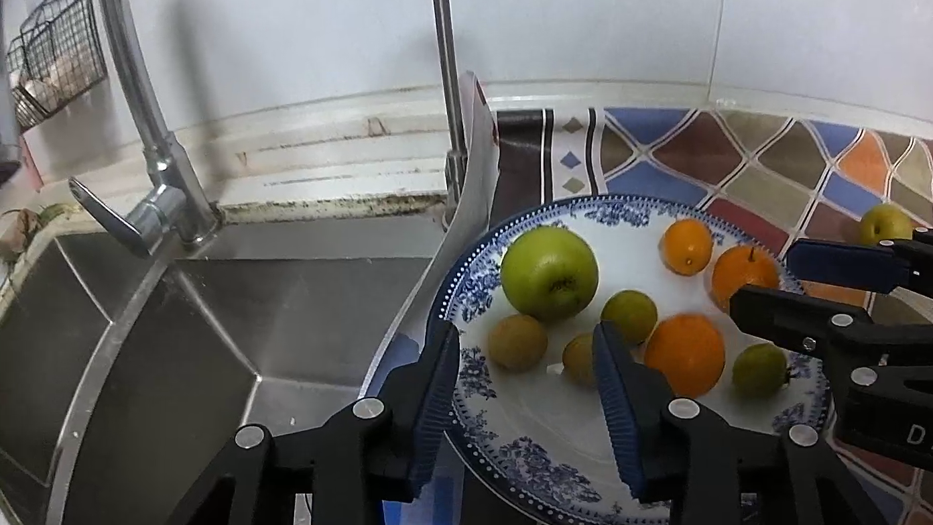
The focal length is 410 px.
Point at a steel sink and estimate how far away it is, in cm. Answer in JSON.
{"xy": [229, 322], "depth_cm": 24.3}
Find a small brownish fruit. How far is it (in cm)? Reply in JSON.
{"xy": [519, 342], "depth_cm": 18.8}
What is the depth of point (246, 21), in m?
0.28
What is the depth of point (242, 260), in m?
0.29
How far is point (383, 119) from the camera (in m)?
0.34
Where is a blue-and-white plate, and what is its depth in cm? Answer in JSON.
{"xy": [531, 483], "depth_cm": 14.2}
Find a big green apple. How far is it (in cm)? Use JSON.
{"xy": [549, 271], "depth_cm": 19.5}
